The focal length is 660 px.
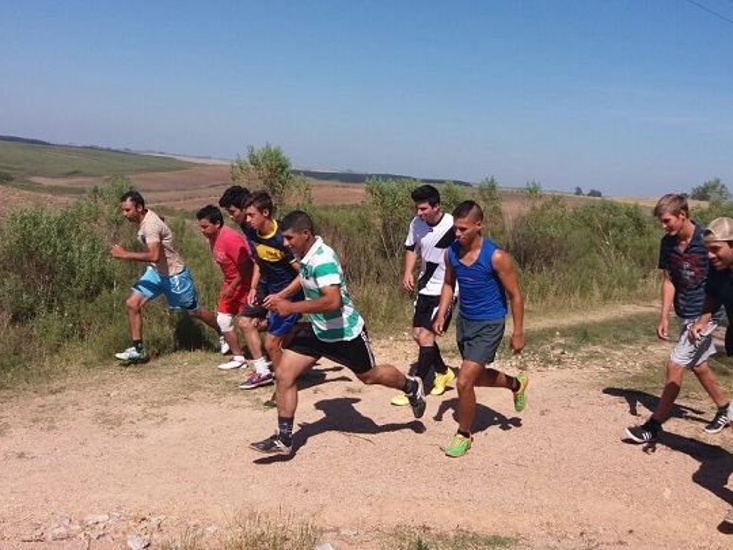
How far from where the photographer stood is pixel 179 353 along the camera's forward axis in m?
7.78

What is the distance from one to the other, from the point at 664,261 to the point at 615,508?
2.13 m

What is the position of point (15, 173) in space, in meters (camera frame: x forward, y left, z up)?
(75.81, 39.55, 11.48)

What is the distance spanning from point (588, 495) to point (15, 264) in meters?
7.14

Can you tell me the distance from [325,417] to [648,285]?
932 centimetres

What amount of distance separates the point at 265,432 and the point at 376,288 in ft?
17.2

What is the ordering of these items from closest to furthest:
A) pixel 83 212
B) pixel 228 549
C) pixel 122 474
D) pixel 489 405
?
1. pixel 228 549
2. pixel 122 474
3. pixel 489 405
4. pixel 83 212

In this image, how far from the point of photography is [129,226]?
12811 mm

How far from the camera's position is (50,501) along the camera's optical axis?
4297 mm

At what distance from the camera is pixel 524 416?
19.5 feet

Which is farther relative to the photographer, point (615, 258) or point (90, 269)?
point (615, 258)

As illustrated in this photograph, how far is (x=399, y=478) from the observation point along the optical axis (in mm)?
4648

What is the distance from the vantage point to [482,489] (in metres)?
4.51

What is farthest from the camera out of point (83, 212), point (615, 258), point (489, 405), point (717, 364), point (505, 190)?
point (505, 190)

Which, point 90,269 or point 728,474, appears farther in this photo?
point 90,269

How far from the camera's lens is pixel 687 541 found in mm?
3996

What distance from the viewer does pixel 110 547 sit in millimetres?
3814

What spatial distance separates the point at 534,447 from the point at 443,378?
4.90 ft

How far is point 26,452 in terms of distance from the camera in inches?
198

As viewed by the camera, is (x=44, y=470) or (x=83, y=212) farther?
(x=83, y=212)

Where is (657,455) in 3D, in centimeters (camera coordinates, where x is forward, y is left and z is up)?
(510, -226, -140)

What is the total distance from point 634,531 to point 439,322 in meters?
2.07

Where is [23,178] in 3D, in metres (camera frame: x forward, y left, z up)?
(66.61, 33.96, 9.55)
